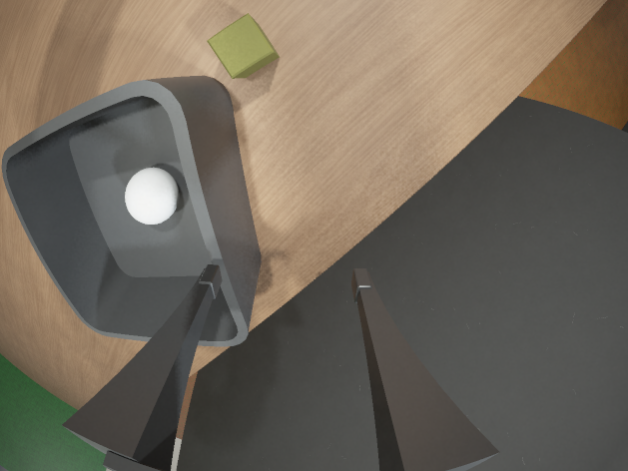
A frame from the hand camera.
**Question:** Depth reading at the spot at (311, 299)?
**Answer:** Around 91.9 cm.

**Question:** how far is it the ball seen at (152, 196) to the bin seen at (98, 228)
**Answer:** I get 12.0 cm.

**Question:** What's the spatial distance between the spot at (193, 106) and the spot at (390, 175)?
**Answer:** roughly 14.9 cm

